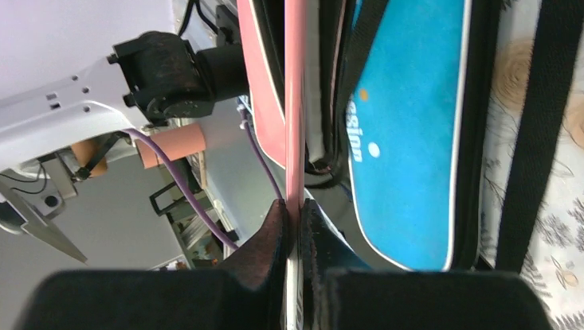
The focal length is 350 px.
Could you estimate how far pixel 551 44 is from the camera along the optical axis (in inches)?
6.29

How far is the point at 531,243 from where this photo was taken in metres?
0.20

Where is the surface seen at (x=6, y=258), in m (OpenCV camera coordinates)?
(-1.958, 0.640, 2.382)

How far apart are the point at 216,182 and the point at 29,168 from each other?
378 mm

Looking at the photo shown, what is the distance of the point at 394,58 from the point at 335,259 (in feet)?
0.52

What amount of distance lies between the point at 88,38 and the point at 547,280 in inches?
27.94

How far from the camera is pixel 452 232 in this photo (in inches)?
8.26

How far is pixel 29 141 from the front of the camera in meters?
0.32

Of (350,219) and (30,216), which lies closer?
(350,219)

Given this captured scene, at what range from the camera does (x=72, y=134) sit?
1.102 ft

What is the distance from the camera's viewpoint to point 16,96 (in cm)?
31.9

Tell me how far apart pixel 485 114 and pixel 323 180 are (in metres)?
0.21

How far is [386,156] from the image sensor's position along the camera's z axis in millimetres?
234

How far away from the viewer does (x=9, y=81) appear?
583 mm

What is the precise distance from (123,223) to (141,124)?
2.04m

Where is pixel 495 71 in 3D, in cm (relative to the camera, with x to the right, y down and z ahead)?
(11.2, -5.2, 18.6)

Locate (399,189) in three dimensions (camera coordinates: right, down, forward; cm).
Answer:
(7.4, 1.7, 23.6)

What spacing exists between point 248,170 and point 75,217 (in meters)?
1.96

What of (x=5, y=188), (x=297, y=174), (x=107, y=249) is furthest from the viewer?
(x=107, y=249)

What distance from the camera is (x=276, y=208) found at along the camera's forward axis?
0.410 feet

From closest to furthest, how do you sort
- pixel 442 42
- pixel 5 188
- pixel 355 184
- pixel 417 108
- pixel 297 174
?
pixel 297 174 → pixel 442 42 → pixel 417 108 → pixel 355 184 → pixel 5 188

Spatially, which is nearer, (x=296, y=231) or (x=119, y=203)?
(x=296, y=231)

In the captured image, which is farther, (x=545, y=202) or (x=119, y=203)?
(x=119, y=203)
